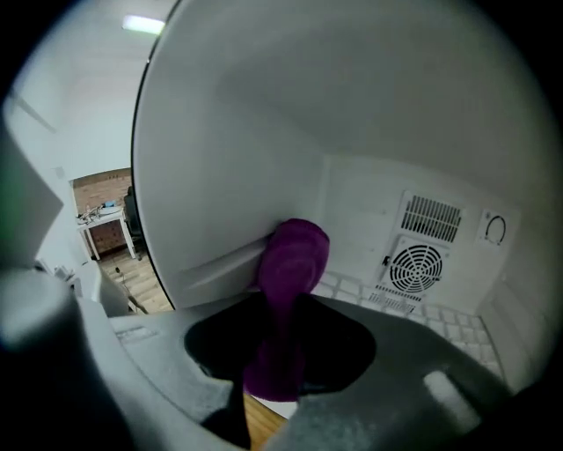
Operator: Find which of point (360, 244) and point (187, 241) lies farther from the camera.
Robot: Point (360, 244).
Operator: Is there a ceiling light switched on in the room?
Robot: Yes, it's on.
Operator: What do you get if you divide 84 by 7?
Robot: Dividing 84 by 7 gives 12.
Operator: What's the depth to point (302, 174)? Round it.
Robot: 15 cm.
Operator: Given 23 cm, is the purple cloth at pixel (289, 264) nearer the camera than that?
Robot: Yes.
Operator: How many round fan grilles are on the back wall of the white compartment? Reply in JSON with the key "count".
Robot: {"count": 1}
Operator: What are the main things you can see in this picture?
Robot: Gripper, purple item, white compartment, vents, desk, floor
